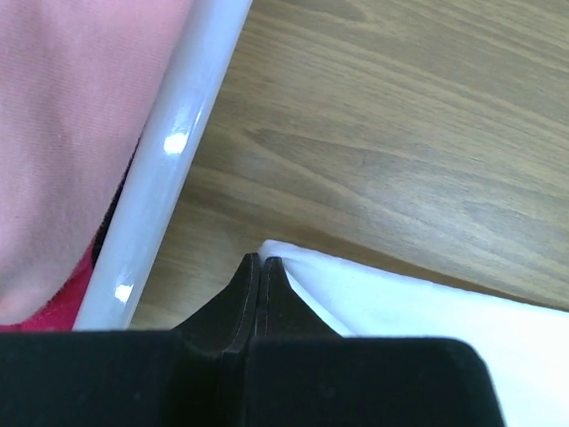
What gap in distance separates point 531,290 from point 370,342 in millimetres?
229

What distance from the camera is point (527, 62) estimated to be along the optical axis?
0.197 m

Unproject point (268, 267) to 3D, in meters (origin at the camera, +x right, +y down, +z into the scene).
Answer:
(-0.005, 0.018, 0.127)

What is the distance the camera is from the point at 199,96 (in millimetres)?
96

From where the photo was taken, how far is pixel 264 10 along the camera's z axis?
0.621ft

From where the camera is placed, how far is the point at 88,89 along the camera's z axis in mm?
82

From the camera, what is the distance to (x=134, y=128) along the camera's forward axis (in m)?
0.091

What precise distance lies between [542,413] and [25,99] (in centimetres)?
26.6

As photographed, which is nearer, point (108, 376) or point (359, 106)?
point (108, 376)

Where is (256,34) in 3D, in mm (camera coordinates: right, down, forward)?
(-14, -88, 191)

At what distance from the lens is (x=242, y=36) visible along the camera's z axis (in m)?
0.191

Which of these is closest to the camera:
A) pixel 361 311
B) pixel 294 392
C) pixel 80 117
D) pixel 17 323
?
pixel 294 392

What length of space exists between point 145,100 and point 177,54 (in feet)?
0.046

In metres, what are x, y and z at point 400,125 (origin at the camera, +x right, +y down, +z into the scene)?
(0.060, -0.045, 0.201)

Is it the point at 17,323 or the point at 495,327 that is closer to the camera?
the point at 17,323

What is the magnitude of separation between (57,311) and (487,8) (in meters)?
0.229

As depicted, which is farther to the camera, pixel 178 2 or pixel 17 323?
pixel 17 323

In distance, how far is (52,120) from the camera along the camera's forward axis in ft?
0.262

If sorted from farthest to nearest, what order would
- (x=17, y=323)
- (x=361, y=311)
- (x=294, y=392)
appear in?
(x=361, y=311)
(x=17, y=323)
(x=294, y=392)

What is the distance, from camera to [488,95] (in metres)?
0.200

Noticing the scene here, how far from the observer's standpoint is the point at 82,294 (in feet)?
0.394

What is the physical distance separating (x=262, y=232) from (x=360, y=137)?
0.071 meters
